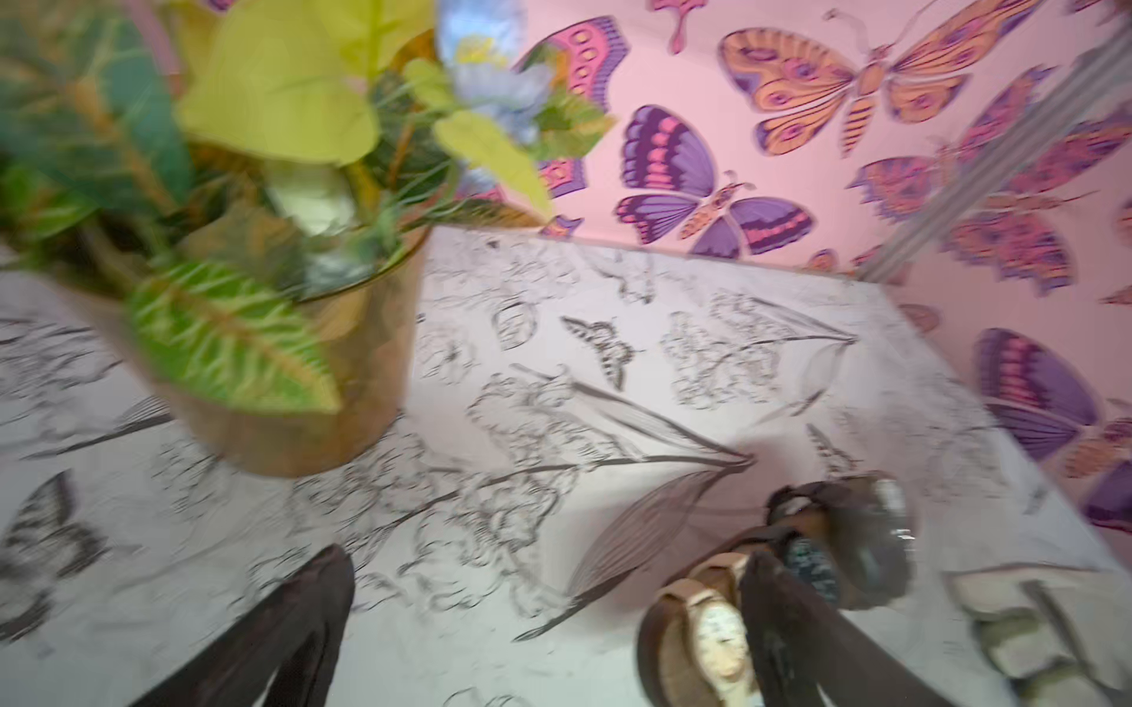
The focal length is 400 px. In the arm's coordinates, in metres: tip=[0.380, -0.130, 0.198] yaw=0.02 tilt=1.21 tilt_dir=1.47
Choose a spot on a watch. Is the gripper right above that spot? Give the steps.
Watch: at (717, 629)
Where the gripper would land: (453, 661)
Gap right in the picture ≈ 0.114 m
Gap up in the picture ≈ 0.005 m
Picture right, in the arm's axes = (cos(yaw), sin(yaw)) = (cos(0.02), sin(0.02)) = (1.000, 0.020)
Picture up, in the arm's axes = (-sin(yaw), cos(yaw)) = (-0.020, 1.000)
Move = gap right × picture right + gap up × picture up = 0.114 × (1.000, 0.020) + 0.005 × (-0.020, 1.000) = (0.114, 0.007) m
Target = tip + move = (0.380, -0.130) + (0.114, 0.007) = (0.494, -0.123) m
Length of the move = √(0.114² + 0.007²) = 0.114 m
Lined up (within 0.02 m)? 0.114 ≥ 0.02, so no
